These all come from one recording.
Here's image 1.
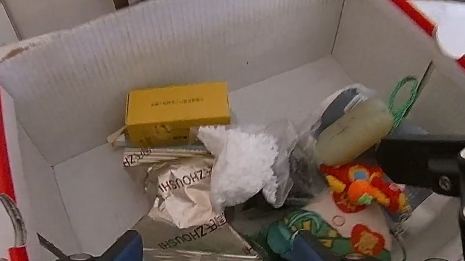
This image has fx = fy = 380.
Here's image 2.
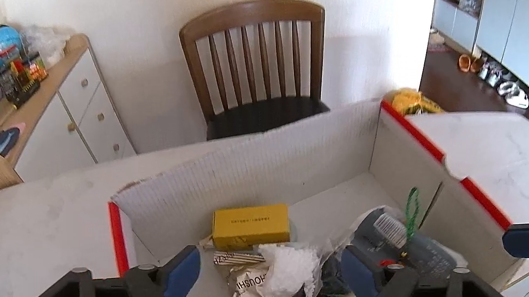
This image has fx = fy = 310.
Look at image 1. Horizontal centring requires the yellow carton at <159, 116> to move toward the right.
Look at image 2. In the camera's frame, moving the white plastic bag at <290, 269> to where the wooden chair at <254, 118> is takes 7.0 centimeters to the left, 26.6 centimeters up and 75.9 centimeters forward.
